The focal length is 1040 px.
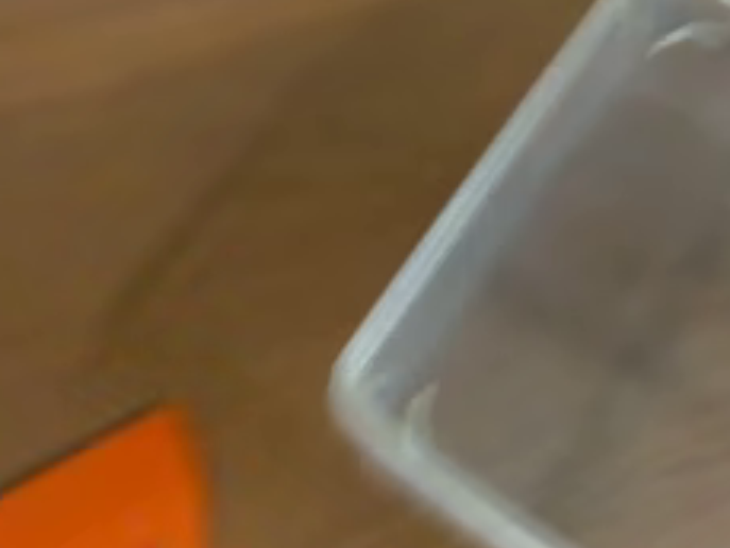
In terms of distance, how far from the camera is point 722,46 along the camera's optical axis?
0.507 metres

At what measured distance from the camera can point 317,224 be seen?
46.7 cm

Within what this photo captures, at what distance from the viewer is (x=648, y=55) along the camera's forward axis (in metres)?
0.503

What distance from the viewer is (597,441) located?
42.9 centimetres

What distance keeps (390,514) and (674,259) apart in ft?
0.558

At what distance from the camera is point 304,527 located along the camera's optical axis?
0.416m

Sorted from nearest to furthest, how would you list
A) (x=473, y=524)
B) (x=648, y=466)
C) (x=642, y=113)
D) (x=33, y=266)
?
(x=473, y=524) → (x=648, y=466) → (x=33, y=266) → (x=642, y=113)

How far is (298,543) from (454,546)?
0.061 metres

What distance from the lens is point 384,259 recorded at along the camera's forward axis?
0.460 m

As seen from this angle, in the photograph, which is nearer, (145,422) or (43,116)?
(145,422)

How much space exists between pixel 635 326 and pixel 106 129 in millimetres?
255

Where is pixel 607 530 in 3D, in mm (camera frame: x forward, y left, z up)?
(415, -98, -103)

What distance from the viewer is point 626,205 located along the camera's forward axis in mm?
470

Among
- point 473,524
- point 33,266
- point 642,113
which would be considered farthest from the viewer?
point 642,113

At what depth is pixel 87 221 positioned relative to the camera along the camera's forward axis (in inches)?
18.36

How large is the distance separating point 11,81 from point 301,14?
5.47 inches

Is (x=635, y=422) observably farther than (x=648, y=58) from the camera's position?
No

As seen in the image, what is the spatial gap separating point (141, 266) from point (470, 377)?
14.9 centimetres

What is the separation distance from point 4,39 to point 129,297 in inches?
5.89

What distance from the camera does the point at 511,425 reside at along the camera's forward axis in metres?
0.431

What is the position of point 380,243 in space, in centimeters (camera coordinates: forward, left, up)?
(46.3, -0.8, 1.4)

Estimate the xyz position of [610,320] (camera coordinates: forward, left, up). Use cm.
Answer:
(44.9, -10.8, -2.0)

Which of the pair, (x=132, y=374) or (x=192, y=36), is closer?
(x=132, y=374)
